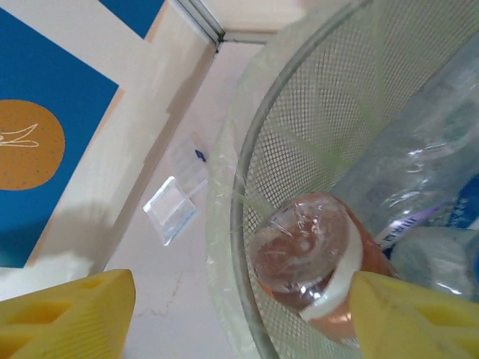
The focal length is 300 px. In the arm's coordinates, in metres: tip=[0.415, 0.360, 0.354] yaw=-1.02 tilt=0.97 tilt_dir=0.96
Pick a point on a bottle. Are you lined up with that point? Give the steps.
Bottle: pixel (308, 248)
Spot straight below the gripper: (293, 289)
Error right in the image ≈ 0.008 m
Error up in the image ≈ 0.017 m
Image right, in the arm's axes = (cos(yaw), sin(yaw)) = (cos(-1.02), sin(-1.02)) = (0.523, -0.852)
Image up, in the arm's axes = (-sin(yaw), cos(yaw)) = (0.852, 0.523)
Move = error right · image right + error up · image up = 0.008 · (0.523, -0.852) + 0.017 · (0.852, 0.523) = (0.019, 0.002) m
Goal = tip + move = (0.415, 0.360) + (0.019, 0.002) = (0.434, 0.362) m
Distance to move = √(0.019² + 0.002²) = 0.019 m
Lined up (within 0.02 m)? 0.019 < 0.02, so yes
